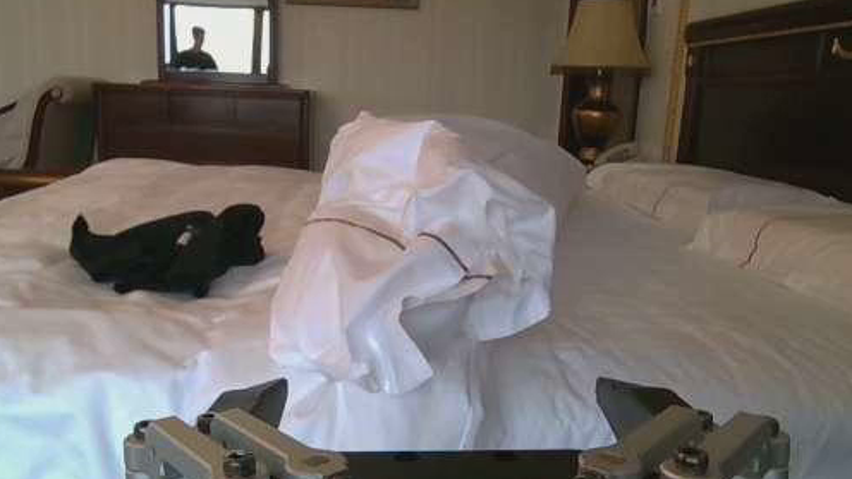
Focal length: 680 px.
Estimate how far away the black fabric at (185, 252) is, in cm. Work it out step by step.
True size ≈ 27.0 cm
Opposite edges: (76, 260), (261, 247)
Size in pixels = √((261 - 76)² + (260 - 247)²) = 185 px
Depth = focal length × true size / size in pixels = 680 × 27.0 / 185 = 99.2 cm
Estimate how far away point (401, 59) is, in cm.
420.4
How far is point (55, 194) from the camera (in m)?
1.601
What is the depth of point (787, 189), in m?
1.790
